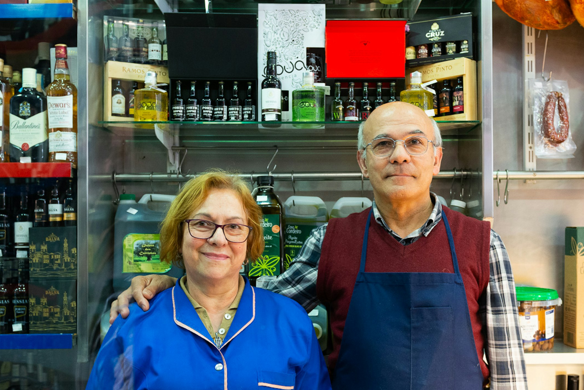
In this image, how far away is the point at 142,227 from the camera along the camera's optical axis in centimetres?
237

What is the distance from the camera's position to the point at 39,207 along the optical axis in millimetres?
2366

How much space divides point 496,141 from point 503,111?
142 millimetres

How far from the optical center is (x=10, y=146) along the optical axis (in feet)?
7.61

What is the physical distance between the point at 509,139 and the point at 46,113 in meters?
1.97

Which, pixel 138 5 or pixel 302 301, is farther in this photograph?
pixel 138 5

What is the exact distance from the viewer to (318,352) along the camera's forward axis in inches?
62.8

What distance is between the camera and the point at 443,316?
162 centimetres

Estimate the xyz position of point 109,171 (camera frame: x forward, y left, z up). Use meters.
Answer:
(2.48, 0.72, 0.09)

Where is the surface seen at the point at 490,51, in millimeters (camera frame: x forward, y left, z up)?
(2253, -740, 532)

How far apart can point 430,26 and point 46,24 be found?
1.46 metres

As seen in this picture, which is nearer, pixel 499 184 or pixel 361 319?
pixel 361 319

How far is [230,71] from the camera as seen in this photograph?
238 cm

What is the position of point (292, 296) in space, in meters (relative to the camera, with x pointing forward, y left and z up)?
(1.81, 0.00, -0.30)

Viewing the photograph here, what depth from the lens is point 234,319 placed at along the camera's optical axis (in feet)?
5.01

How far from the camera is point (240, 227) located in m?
1.57

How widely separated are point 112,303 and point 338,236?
2.20 ft

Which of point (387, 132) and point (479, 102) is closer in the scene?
point (387, 132)

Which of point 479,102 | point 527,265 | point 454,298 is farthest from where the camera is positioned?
point 527,265

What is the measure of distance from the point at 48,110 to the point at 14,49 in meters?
0.42

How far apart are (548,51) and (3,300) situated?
252 cm

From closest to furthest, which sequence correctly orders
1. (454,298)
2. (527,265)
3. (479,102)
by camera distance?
(454,298) < (479,102) < (527,265)

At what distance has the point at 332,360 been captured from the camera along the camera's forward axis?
174cm
